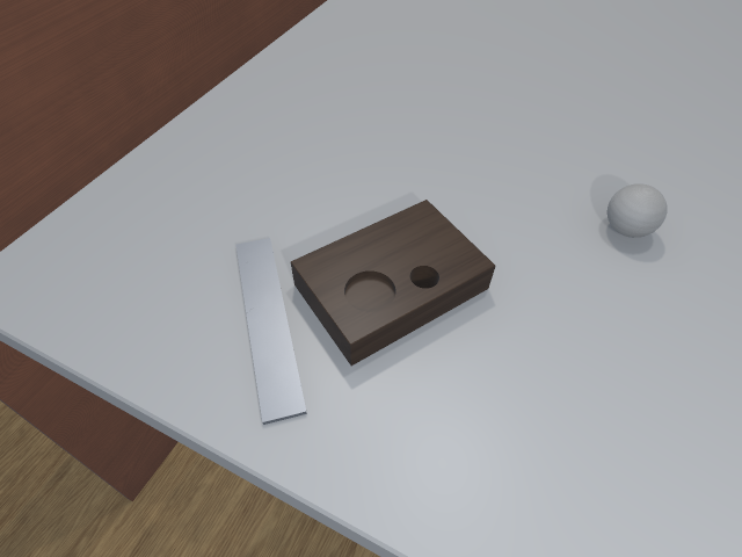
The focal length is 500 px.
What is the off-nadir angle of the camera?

approximately 39 deg

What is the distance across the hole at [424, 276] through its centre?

approximately 21 millimeters

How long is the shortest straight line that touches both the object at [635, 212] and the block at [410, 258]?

approximately 118 millimeters

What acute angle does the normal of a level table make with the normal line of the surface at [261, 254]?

approximately 0 deg

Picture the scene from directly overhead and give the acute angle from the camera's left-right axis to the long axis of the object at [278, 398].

approximately 74 deg

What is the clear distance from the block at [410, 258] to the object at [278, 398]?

approximately 10 millimeters

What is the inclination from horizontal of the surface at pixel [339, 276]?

approximately 0 deg

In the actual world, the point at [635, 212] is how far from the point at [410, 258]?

approximately 180 millimeters

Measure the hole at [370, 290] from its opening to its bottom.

approximately 6 millimeters

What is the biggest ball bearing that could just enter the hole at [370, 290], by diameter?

approximately 35 millimeters

